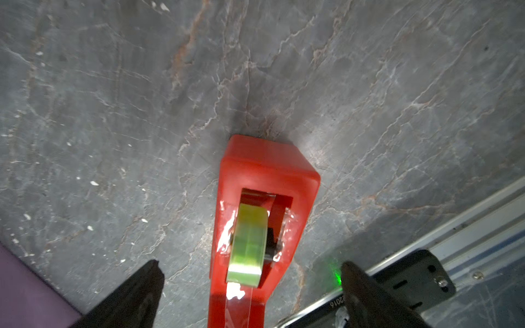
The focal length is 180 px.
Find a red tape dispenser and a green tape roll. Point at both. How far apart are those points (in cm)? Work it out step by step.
Red tape dispenser: pixel (268, 179), depth ≈ 10.3 cm
Green tape roll: pixel (248, 246), depth ≈ 11.0 cm
Difference in the image plane ≈ 4.0 cm
Depth difference = 11.0 - 10.3 = 0.7 cm
Distance = √(difference in the image plane² + depth difference²) = √(4.0² + 0.7²) = 4.1 cm
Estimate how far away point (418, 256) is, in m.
0.20
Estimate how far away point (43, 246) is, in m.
0.20
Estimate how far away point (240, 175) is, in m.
0.10
